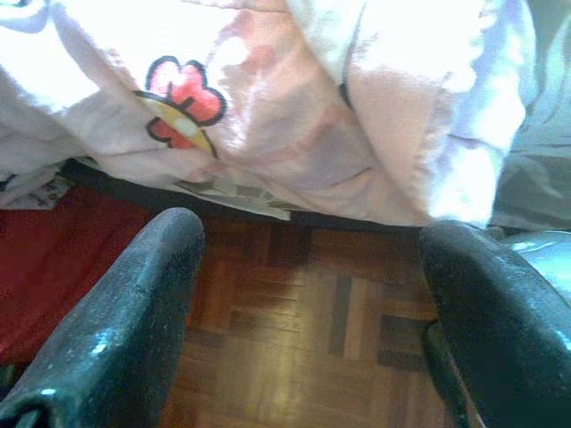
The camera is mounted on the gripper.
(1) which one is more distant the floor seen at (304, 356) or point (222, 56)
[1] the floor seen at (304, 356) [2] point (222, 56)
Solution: 1
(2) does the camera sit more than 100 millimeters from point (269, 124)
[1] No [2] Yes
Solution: 2
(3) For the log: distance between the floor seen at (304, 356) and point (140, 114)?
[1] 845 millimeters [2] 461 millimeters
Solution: 2
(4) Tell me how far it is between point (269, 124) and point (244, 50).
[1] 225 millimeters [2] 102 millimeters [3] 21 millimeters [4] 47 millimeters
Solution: 4
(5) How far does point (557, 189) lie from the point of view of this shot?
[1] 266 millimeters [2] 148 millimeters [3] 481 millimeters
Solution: 1
